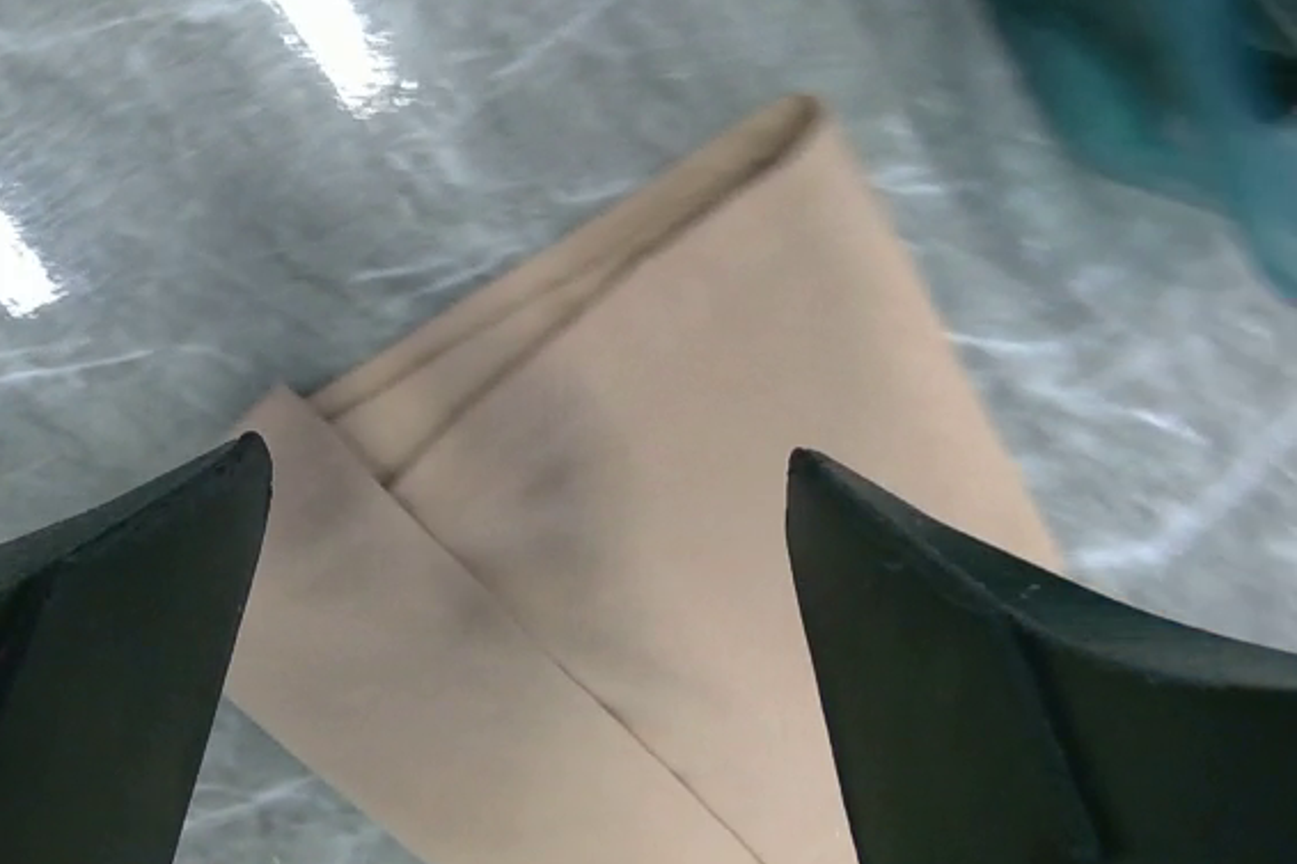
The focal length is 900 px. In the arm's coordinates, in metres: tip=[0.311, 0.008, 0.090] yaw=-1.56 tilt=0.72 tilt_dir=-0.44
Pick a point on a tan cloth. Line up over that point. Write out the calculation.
Tan cloth: at (525, 633)
Going straight down, the gripper lands at: (421, 350)
Error right in the picture ≈ 0.028 m
Error up in the picture ≈ -0.086 m
Picture right, in the arm's axes = (cos(yaw), sin(yaw)) = (cos(-1.56), sin(-1.56)) = (0.011, -1.000)
Picture up, in the arm's axes = (-sin(yaw), cos(yaw)) = (1.000, 0.011)
Move = error right × picture right + error up × picture up = 0.028 × (0.011, -1.000) + (-0.086) × (1.000, 0.011) = (-0.086, -0.029) m
New position = tip + move = (0.311, 0.008) + (-0.086, -0.029) = (0.225, -0.021) m
Distance to move = √((-0.086)² + (-0.029)²) = 0.091 m
Lined up to begin with (within 0.02 m)? 0.091 ≥ 0.02, so no
